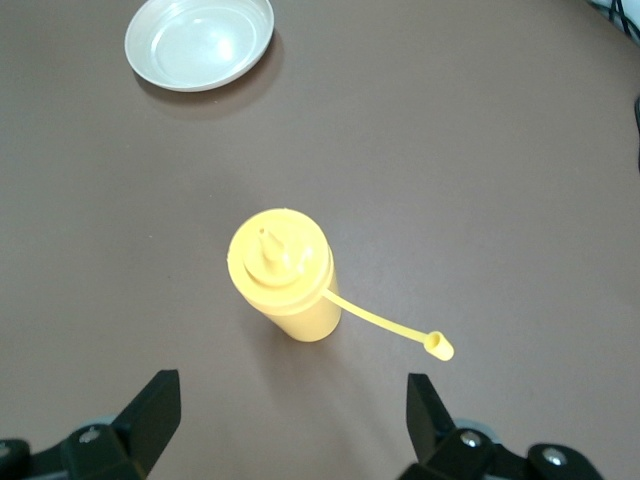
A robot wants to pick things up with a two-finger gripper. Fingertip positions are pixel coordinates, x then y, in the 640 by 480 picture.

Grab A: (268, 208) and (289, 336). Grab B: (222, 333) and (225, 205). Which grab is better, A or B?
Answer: A

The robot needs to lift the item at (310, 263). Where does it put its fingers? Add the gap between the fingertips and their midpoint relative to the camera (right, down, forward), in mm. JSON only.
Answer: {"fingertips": [[228, 305], [344, 237]], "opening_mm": 83, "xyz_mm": [-22, 18, 242]}

